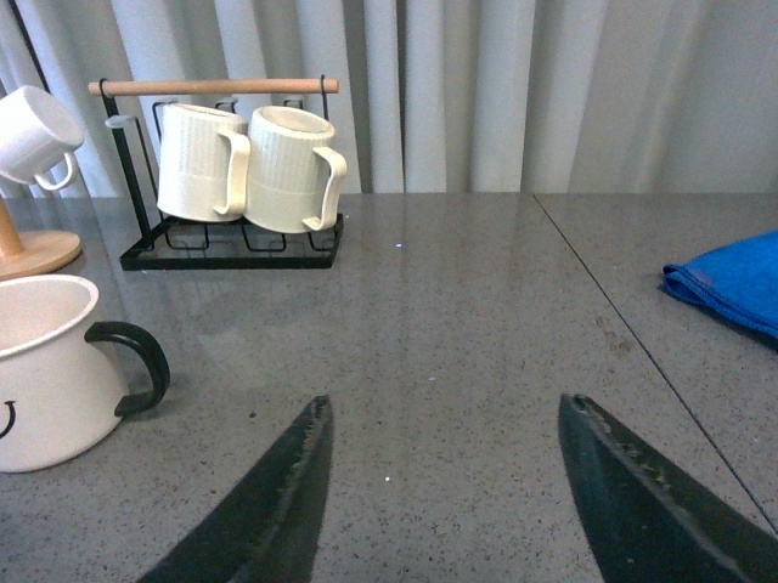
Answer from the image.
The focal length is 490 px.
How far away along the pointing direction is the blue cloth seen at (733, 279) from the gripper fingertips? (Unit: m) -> Around 0.306 metres forward.
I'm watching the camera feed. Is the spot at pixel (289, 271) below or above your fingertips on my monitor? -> In the image, the spot at pixel (289, 271) is above the fingertips.
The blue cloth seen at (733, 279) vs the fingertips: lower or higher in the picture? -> The blue cloth seen at (733, 279) is higher in the picture.
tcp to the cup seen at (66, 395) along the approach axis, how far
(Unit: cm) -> 12.9 centimetres from the fingertips.
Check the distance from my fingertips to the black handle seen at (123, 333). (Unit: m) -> Looks like 0.239 metres.
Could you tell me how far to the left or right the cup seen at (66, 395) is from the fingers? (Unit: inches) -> From here, 7.5 inches to the left.
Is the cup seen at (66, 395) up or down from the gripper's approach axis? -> To aim directly at the cup seen at (66, 395), the end effector must shift, in its own frame, down.
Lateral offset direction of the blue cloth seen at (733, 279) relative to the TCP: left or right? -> right
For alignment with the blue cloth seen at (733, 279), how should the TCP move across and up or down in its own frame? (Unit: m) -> Aligning the claw with the blue cloth seen at (733, 279) in the gripper's frame takes 0.300 metres to the right and 0.132 metres down.
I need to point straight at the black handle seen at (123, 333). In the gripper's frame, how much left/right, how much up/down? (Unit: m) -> It's 0.162 metres to the left and 0.087 metres down in the gripper's frame.
